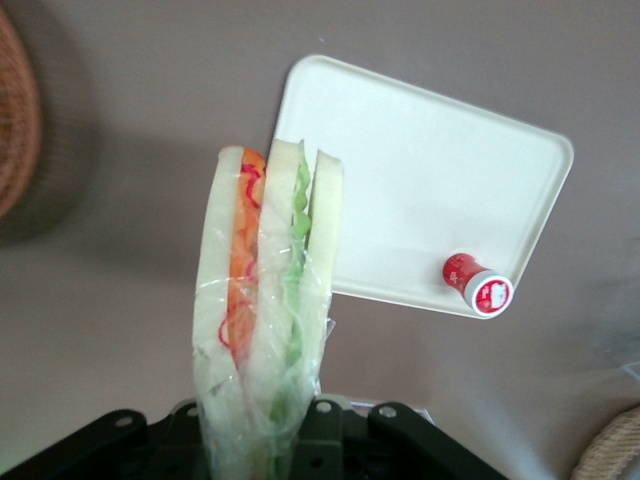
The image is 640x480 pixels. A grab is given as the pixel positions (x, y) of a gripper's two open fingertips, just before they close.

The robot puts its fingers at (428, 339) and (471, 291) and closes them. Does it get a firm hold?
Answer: No

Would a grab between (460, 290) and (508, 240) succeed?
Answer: No

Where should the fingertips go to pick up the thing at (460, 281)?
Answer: [[458, 307], [498, 262]]

